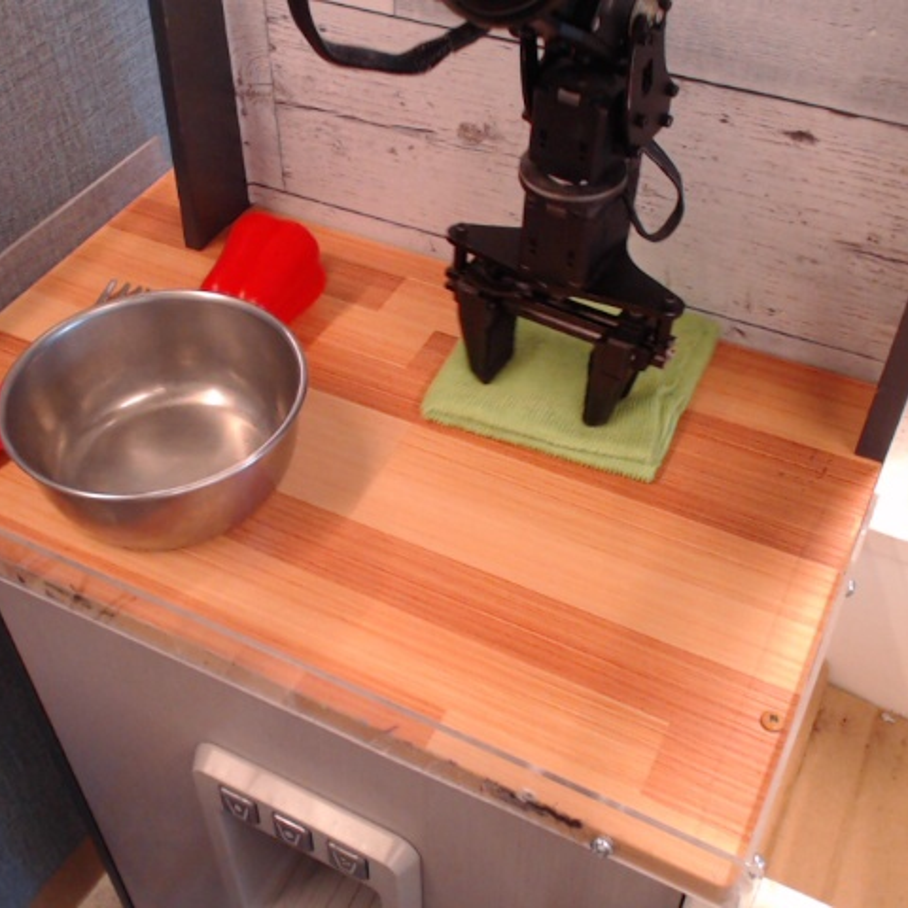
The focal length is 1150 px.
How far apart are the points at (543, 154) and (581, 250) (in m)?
0.04
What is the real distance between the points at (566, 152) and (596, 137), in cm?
1.4
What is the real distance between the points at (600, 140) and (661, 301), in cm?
7.2
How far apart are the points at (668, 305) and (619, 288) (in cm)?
2.0
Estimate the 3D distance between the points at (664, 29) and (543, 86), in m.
0.04
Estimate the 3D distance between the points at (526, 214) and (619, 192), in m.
0.04
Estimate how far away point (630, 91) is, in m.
0.38
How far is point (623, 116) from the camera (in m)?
0.39
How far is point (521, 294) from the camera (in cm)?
47.0
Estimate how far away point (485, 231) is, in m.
0.47
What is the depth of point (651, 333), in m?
0.45
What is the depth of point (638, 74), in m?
0.38
